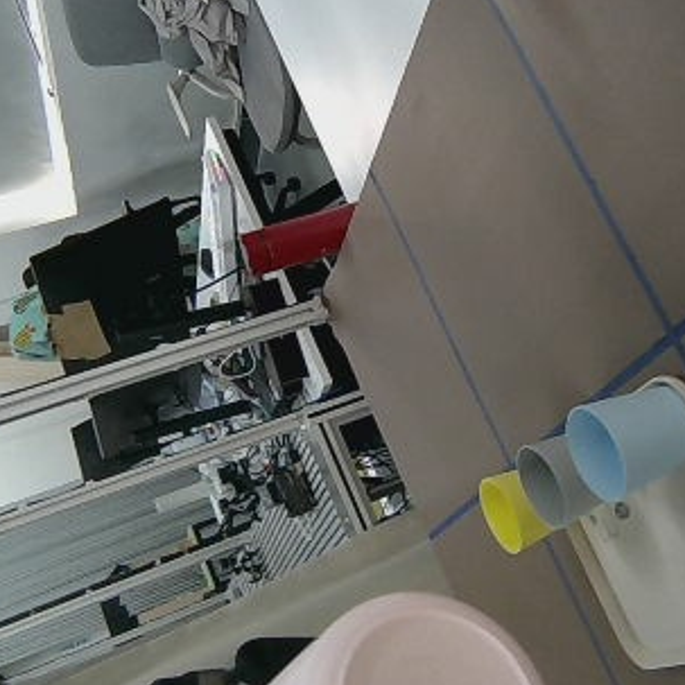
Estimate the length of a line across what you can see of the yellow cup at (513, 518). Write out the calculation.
True size ≈ 8.0 cm
Edge pixels: (488, 477), (529, 544)
Apparent size = √((529 − 488)² + (544 − 477)²) = 79 px
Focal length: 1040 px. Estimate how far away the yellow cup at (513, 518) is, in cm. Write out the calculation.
Distance from the camera = focal length × true size / apparent size = 1040 × 8.0 / 79 = 105.3 cm
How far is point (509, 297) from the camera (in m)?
1.033
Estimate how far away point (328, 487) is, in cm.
215.6
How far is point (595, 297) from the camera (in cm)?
88.5
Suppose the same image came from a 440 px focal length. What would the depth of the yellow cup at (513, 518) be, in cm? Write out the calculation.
Distance from the camera = focal length × true size / apparent size = 440 × 8.0 / 79 = 44.6 cm
